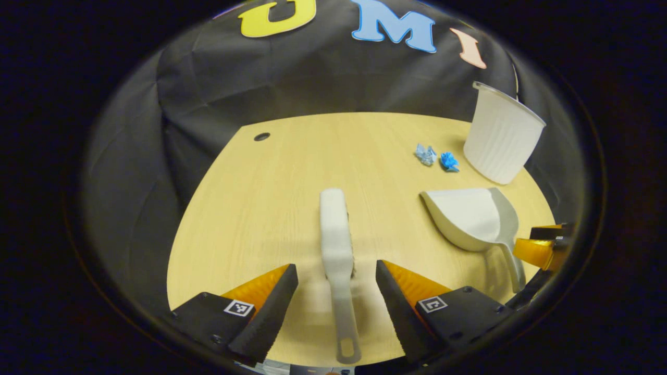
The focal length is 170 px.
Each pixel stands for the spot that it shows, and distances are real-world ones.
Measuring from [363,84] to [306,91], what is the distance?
0.715 ft

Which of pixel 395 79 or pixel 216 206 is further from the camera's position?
pixel 395 79

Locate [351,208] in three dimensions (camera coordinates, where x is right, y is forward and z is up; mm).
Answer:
(33, 292, -35)

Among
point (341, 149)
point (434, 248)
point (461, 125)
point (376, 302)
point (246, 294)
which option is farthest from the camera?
point (461, 125)

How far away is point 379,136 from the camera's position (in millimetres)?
465

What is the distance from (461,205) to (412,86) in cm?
59.0

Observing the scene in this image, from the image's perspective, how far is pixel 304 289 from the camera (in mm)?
193

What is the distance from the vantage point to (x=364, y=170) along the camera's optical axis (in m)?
0.36

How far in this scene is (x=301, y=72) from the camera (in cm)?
44.7

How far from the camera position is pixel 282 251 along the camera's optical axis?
237mm

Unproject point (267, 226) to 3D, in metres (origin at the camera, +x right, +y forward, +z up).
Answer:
(-0.116, 0.269, -0.070)

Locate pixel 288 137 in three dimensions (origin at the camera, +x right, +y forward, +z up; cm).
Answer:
(-13.9, 48.5, 18.9)

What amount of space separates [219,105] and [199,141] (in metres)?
0.23

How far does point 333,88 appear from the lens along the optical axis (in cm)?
51.6

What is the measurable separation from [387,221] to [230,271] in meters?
0.28

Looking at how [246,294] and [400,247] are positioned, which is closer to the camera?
[246,294]

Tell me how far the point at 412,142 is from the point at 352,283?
44.3cm

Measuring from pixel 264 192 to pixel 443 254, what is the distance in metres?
0.36

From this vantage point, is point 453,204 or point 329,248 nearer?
point 329,248

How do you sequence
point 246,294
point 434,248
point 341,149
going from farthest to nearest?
1. point 341,149
2. point 434,248
3. point 246,294

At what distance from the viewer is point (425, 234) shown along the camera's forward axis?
24.2 centimetres

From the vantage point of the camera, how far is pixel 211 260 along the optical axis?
21.5 centimetres

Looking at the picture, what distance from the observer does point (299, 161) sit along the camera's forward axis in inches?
15.47
